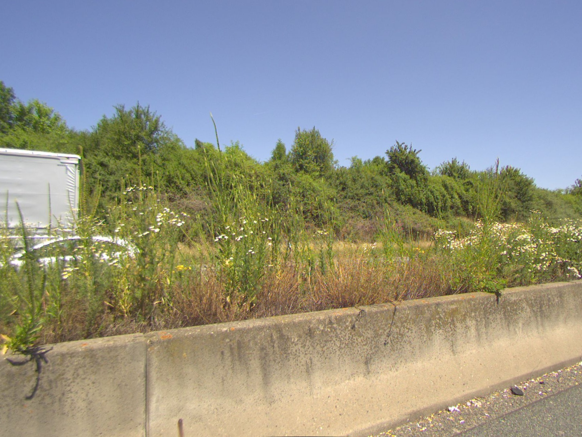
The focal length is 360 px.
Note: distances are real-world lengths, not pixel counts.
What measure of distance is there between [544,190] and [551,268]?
55199 mm

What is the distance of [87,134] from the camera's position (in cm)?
2557

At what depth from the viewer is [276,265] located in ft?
10.7

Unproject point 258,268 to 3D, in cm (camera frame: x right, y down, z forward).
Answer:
(-32, 49, 370)

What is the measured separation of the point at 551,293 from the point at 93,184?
474 cm

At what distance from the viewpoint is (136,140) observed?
2627 cm

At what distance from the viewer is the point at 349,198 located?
3209 centimetres

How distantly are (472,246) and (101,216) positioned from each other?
12.4 feet

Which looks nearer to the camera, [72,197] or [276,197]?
[72,197]

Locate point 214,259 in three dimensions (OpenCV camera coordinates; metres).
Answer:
(-0.65, 0.34, 3.13)

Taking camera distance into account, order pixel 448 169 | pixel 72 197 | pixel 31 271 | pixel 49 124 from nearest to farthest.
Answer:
pixel 72 197 < pixel 31 271 < pixel 49 124 < pixel 448 169

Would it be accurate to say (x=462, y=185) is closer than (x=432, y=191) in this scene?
No

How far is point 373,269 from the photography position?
12.4 feet

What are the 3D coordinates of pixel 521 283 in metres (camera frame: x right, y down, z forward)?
(2.59, 0.70, 3.88)

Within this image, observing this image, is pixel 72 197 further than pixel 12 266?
No

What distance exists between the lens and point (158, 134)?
2829 cm

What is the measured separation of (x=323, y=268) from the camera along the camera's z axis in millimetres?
3687

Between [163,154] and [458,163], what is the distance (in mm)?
34787

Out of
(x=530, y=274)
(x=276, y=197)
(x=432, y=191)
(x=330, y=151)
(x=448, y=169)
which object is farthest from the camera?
(x=448, y=169)

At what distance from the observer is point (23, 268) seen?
2.91m

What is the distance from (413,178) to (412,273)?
36.5m

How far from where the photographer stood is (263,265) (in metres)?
3.24

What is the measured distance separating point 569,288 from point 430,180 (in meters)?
35.8
